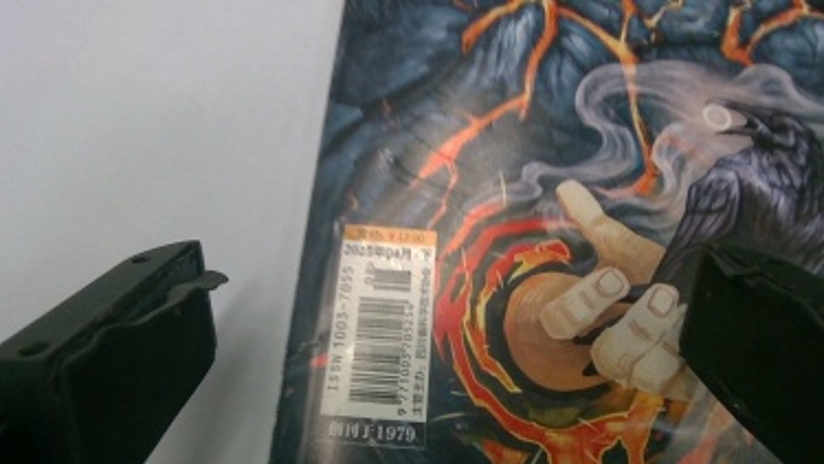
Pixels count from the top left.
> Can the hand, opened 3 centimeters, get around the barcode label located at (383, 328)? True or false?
True
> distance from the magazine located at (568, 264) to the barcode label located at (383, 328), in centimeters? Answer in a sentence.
The distance of the magazine located at (568, 264) from the barcode label located at (383, 328) is about 4.0 centimeters.
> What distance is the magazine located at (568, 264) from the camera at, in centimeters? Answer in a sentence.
In camera coordinates, the magazine located at (568, 264) has a depth of 9.9 centimeters.
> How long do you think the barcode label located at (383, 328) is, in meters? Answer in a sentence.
The estimate for the length of the barcode label located at (383, 328) is 0.042 meters.
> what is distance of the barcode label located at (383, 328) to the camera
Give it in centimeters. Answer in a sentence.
In camera coordinates, the barcode label located at (383, 328) has a depth of 9.5 centimeters.
